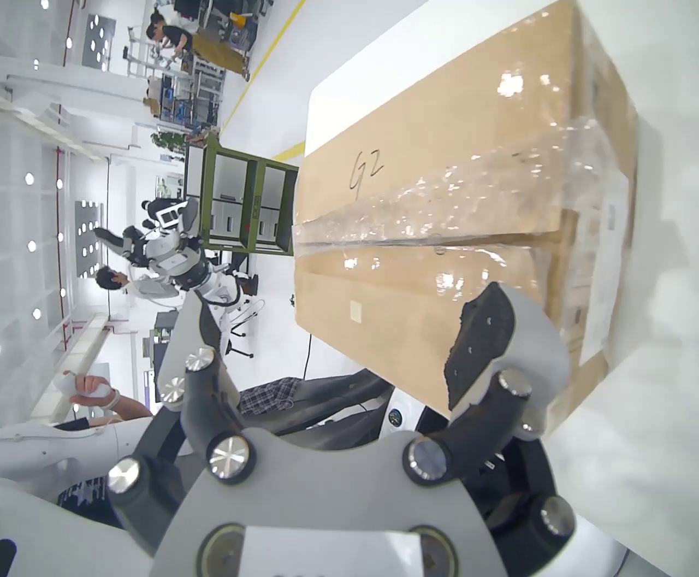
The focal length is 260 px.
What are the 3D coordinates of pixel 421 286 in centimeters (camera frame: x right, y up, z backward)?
(6.0, -0.5, -19.1)

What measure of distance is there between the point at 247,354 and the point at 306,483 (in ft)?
10.81

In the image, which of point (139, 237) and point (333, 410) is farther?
point (333, 410)

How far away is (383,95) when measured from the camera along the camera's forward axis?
451 mm

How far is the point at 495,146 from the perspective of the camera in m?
0.14

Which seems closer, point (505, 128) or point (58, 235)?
point (505, 128)

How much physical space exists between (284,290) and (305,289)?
220.5 centimetres

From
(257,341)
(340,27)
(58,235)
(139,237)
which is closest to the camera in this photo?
(139,237)

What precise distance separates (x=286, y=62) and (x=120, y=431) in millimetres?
3258

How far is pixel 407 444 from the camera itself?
0.06 m

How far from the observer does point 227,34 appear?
11.197ft

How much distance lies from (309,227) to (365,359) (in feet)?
0.57

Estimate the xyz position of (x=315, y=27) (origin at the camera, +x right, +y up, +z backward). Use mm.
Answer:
(-193, 2112, -2061)

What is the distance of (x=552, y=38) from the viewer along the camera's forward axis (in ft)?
0.36

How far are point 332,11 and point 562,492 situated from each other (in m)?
2.75

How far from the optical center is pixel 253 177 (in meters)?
1.74

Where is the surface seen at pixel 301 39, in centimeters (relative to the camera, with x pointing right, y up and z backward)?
(-34.8, 220.0, -227.7)

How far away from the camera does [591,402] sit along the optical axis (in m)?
0.22

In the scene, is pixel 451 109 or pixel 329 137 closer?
pixel 451 109

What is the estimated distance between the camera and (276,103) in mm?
2707

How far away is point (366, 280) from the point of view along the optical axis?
246 millimetres

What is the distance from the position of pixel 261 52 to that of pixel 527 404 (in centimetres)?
454.2

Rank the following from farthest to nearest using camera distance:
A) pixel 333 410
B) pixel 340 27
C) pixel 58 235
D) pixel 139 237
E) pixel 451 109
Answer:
pixel 58 235
pixel 340 27
pixel 333 410
pixel 139 237
pixel 451 109
